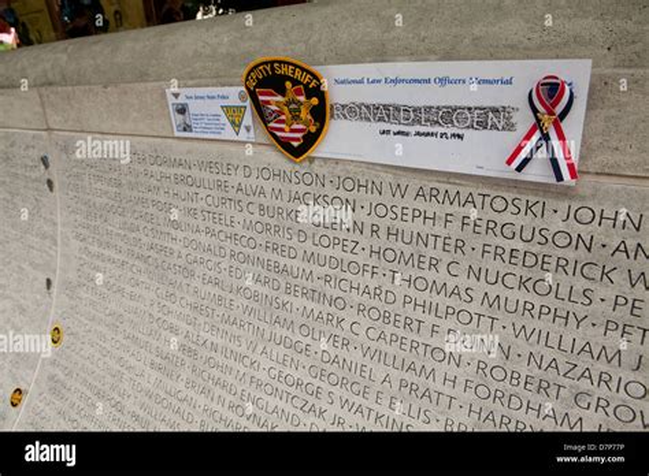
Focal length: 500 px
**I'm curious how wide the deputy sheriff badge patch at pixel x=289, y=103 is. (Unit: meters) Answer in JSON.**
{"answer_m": 0.116}

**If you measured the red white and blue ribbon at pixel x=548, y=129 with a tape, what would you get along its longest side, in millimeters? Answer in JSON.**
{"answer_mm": 88}

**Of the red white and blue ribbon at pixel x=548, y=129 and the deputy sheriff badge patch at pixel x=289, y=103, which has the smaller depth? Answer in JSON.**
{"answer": "red white and blue ribbon"}

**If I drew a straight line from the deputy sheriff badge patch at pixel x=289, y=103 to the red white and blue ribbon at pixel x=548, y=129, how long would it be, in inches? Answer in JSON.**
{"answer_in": 10.8}

